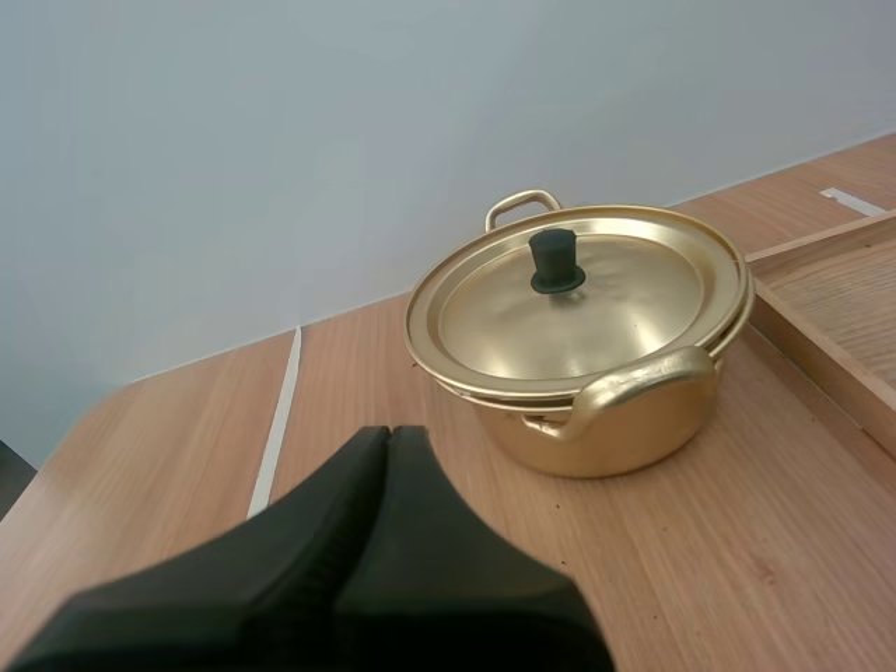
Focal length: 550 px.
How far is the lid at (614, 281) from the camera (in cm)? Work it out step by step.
True size ≈ 16.7 cm
Endpoints: (415, 356), (727, 239)
Size in the image = √((727 - 415)² + (356 - 239)²) = 333 px
Distance from the camera = focal length × true size / size in the image = 550 × 16.7 / 333 = 27.6 cm
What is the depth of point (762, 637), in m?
0.19
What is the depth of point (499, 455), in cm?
30.3
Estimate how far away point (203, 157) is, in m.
0.42
